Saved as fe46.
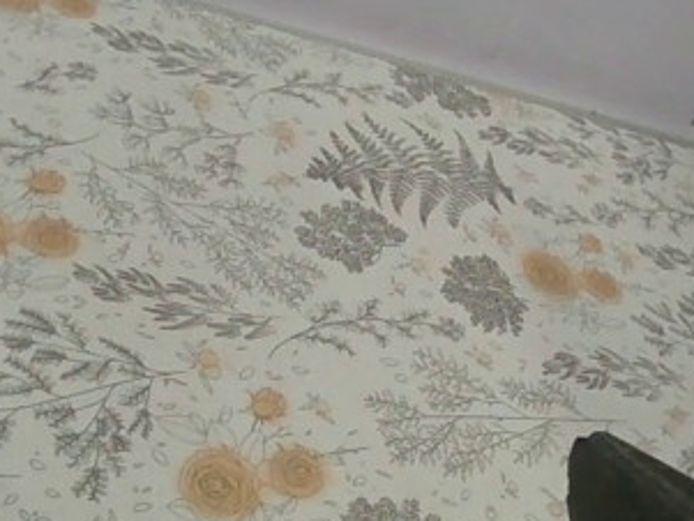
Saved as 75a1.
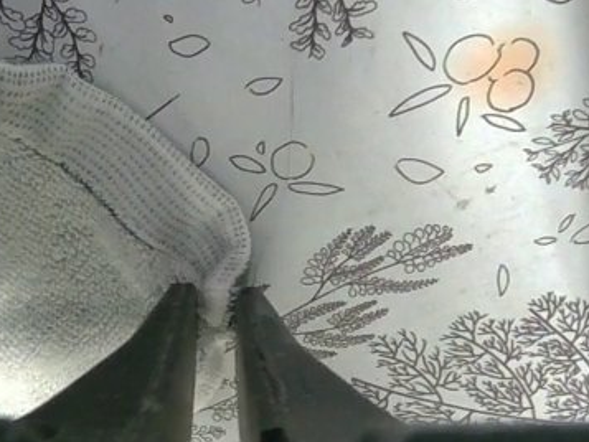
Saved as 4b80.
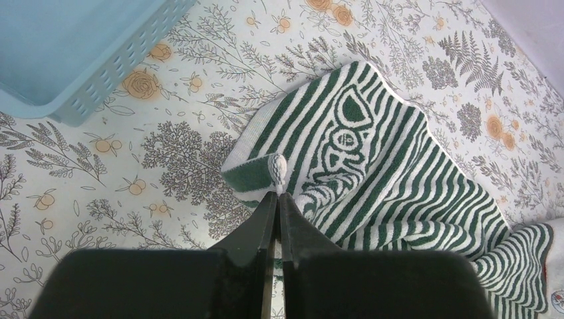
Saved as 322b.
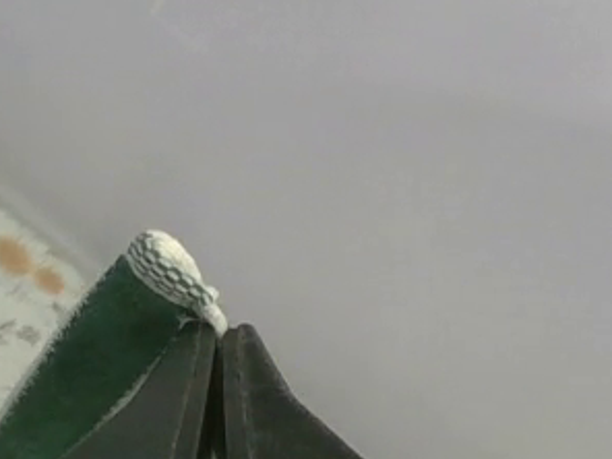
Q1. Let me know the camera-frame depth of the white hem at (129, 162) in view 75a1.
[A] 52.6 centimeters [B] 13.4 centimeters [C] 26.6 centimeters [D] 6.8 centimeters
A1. B

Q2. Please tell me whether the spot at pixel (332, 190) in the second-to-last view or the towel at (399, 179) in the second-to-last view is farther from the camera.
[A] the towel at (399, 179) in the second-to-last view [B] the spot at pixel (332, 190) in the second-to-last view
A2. A

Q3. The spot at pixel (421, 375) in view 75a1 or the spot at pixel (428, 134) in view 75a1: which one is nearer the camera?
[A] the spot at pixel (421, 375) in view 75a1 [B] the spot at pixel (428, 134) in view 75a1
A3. B

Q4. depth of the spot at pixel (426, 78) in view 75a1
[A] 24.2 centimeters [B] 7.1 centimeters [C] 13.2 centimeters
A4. C

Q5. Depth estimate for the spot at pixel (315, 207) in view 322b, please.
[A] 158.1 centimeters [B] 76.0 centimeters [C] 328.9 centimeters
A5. B

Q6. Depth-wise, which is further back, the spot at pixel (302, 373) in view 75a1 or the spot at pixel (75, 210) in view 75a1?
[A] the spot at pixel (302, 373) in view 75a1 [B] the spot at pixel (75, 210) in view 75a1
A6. B

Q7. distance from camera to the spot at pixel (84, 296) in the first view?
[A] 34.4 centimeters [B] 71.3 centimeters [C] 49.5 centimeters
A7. C

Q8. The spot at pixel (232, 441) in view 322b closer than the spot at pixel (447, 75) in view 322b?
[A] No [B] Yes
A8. B

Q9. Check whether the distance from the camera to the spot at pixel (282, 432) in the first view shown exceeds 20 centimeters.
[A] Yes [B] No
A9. A

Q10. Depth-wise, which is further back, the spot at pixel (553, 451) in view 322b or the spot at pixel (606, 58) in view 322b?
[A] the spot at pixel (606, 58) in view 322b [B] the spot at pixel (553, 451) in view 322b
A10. B

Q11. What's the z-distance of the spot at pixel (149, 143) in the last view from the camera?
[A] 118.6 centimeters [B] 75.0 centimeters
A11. B

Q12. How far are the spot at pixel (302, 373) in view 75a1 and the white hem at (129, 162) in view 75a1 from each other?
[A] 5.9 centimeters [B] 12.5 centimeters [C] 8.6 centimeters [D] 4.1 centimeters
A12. A

